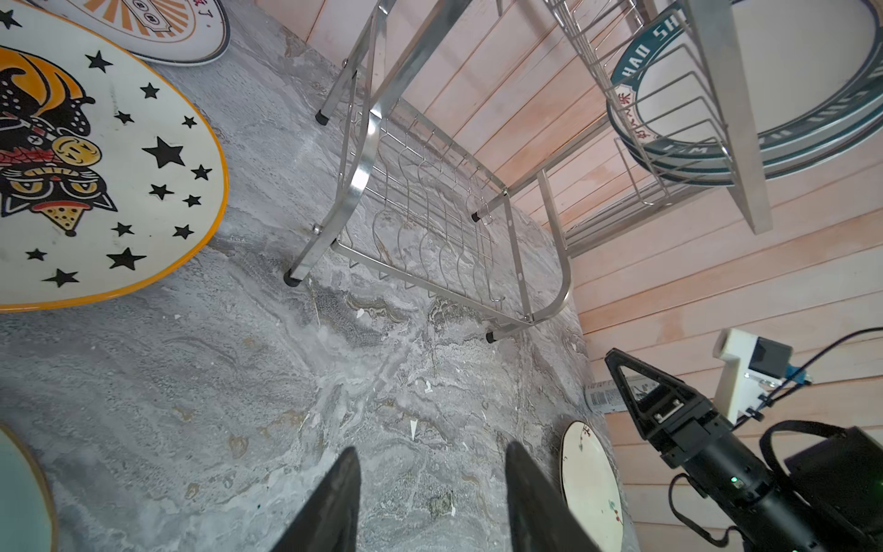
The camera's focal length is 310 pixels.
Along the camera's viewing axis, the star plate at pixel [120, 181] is 23 centimetres out.
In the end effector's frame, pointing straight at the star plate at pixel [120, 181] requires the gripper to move up.
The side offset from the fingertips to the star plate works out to 23 centimetres to the left.
